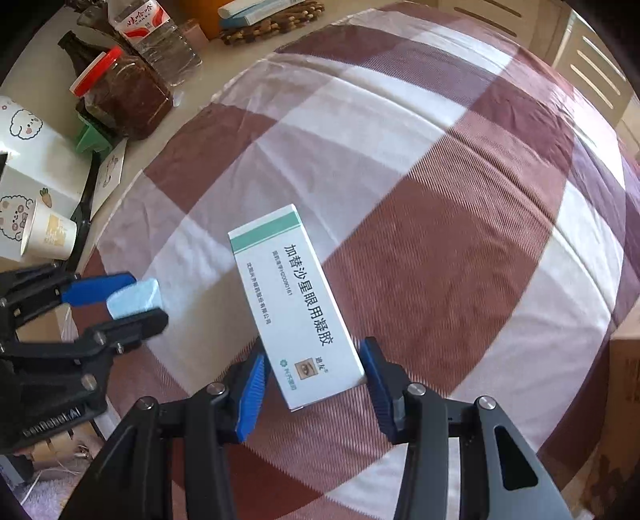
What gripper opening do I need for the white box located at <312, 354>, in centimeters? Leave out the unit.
3.5
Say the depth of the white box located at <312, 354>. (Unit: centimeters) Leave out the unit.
9.8
